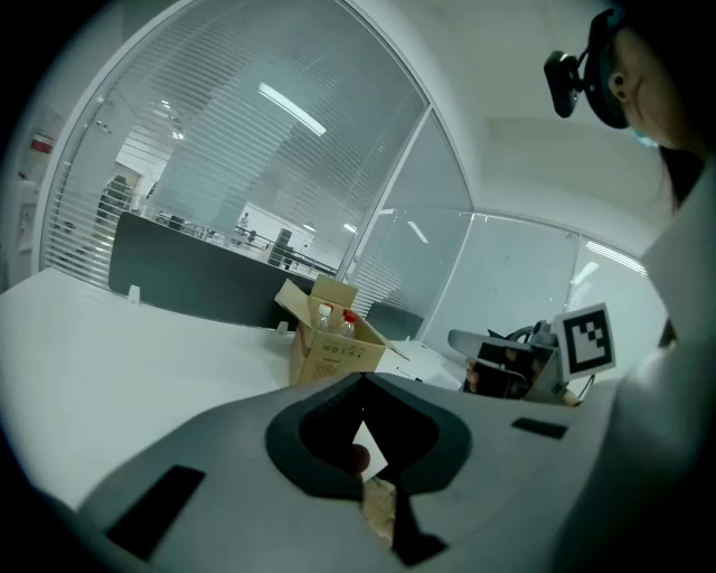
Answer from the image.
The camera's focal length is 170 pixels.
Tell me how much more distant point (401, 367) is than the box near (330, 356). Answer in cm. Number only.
49.9
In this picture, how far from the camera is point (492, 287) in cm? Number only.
141.4
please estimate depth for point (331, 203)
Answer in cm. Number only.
67.5
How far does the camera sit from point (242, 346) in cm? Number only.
44.7
